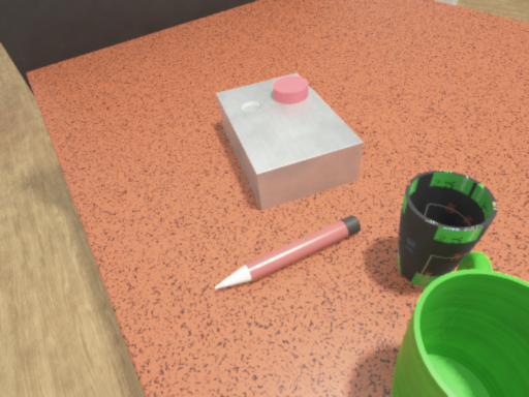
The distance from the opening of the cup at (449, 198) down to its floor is 8.4 centimetres.
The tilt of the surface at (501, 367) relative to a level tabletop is 85°.
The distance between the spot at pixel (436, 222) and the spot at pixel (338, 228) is 10.7 centimetres.
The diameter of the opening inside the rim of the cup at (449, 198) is 5.5 centimetres.
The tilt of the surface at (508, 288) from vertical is 0°.
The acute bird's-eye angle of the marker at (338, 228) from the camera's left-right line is 26°.
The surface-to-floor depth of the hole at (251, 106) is 0.5 centimetres.
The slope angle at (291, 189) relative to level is 90°.
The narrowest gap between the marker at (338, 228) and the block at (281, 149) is 5.3 centimetres.
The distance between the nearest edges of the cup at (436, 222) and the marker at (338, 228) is 4.0 centimetres.
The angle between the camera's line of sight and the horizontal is 45°.
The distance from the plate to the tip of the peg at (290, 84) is 1.5 centimetres.
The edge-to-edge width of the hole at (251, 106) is 2.4 centimetres.
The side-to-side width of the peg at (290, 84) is 4.4 centimetres.
